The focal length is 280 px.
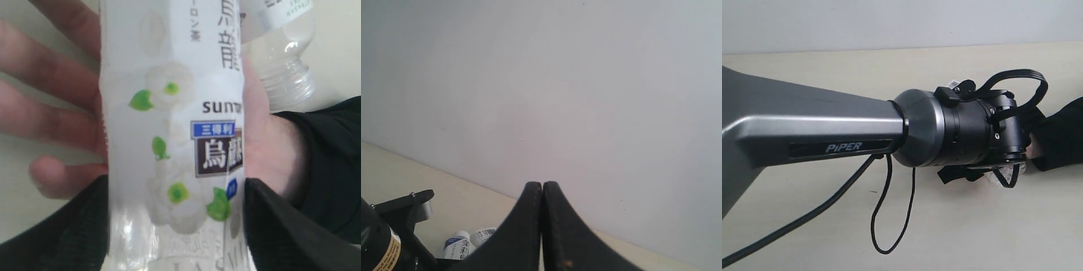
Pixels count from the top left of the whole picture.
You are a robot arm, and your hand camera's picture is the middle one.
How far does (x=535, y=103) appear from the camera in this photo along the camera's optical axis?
2.333 feet

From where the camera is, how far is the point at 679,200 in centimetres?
67.1

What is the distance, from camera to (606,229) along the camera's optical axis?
0.730m

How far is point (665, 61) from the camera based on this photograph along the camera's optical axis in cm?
62.0

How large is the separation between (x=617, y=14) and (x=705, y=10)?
0.175m

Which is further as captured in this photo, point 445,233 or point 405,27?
point 405,27

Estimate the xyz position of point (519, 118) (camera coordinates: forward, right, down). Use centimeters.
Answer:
(73.0, -5.6, -1.6)

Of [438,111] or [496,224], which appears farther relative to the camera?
[438,111]

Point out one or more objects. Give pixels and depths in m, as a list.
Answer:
- pale wall (559, 84): 0.687 m

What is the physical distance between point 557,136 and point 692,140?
12.18 inches

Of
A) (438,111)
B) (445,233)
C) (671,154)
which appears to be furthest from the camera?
(438,111)

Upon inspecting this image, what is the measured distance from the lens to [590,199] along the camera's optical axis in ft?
2.377

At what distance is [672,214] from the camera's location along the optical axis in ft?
2.232

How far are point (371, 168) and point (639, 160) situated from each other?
26.64 inches

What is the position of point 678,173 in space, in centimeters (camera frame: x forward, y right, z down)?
(65.9, 32.4, 11.4)

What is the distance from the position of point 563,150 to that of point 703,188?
0.334 meters

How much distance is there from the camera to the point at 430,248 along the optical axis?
20.15 inches

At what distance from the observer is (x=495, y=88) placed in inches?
28.75
